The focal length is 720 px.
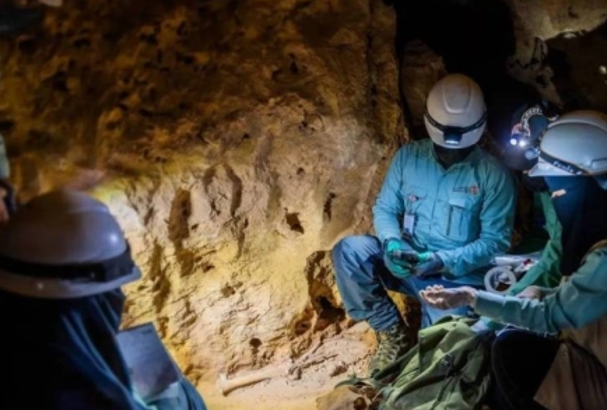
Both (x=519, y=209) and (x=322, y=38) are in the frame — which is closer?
(x=322, y=38)

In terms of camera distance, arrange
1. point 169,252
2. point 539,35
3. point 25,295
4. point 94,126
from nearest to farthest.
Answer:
point 25,295, point 94,126, point 169,252, point 539,35

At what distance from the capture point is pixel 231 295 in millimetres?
5818

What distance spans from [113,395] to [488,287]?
322 cm

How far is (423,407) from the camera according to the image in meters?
4.68

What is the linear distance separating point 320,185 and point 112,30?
7.33ft

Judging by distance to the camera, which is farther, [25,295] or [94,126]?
[94,126]

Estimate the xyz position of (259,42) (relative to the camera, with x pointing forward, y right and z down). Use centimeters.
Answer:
(507, -31, -115)

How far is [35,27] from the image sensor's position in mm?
3600

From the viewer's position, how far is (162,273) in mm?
5281

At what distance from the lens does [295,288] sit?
6147mm

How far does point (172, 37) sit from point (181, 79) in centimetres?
28

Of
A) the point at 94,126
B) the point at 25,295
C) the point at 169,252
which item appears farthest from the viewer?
the point at 169,252

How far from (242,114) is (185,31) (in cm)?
80

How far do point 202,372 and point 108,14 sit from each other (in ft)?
9.71

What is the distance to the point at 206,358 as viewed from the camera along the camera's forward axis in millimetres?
5768

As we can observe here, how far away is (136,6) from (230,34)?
782 mm

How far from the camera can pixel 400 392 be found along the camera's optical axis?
4826mm

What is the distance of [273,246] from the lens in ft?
19.2

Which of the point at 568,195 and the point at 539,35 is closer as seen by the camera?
the point at 568,195

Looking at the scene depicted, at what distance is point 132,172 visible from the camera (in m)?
4.48

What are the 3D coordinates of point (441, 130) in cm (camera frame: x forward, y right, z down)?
(550, 104, -56)

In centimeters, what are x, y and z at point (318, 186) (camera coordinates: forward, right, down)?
(579, 12, -15)
